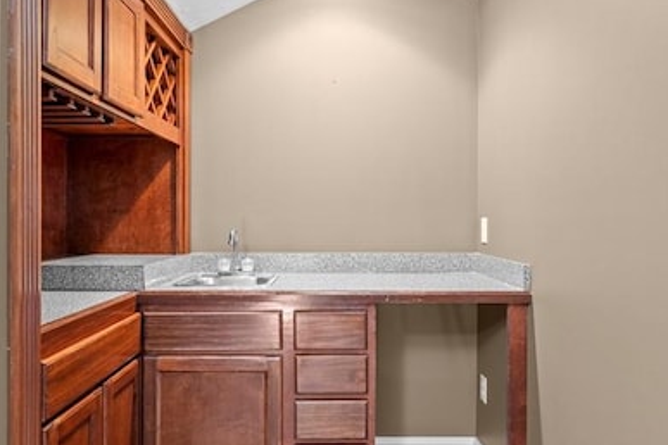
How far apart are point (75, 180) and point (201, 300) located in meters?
0.98

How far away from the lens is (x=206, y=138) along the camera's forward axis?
8.52ft

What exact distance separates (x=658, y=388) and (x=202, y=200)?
2.02 meters

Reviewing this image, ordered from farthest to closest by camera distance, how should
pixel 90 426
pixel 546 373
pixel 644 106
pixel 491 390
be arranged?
pixel 491 390, pixel 546 373, pixel 90 426, pixel 644 106

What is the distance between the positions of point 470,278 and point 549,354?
626 millimetres

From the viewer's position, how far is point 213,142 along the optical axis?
8.52 ft

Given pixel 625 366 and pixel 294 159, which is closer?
pixel 625 366

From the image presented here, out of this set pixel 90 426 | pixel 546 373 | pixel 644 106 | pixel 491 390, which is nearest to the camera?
pixel 644 106

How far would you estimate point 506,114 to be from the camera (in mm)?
2202

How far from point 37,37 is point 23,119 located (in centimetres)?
22

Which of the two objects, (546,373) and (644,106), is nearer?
(644,106)

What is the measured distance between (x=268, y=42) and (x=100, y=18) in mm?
1023

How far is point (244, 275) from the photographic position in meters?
2.46

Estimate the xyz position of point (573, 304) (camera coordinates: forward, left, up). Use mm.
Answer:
(1588, -710, -243)

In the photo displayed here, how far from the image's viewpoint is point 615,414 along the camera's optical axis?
1.34 m

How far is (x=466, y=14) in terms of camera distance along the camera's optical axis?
2612mm

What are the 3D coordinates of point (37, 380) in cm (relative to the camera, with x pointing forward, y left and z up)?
(121, 68, -36)

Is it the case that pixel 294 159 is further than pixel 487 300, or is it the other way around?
pixel 294 159

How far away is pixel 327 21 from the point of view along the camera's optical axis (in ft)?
8.51

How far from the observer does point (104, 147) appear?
8.06 ft

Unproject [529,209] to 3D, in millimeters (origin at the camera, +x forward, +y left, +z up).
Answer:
(1955, -712, 48)

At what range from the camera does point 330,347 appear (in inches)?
77.6

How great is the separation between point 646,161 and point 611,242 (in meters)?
0.24
